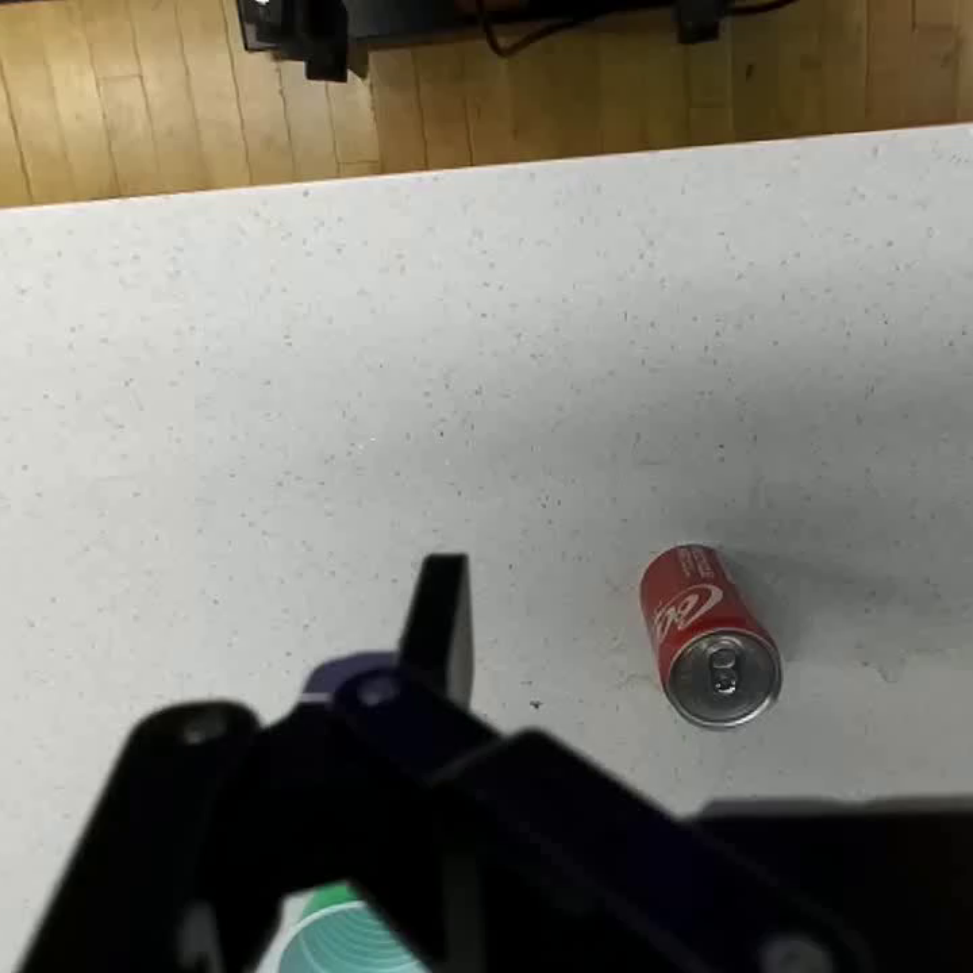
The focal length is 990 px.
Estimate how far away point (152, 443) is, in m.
0.517
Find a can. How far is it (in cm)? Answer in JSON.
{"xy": [718, 657], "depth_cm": 44.7}
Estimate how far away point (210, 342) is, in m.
0.501
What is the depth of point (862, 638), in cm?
56.6
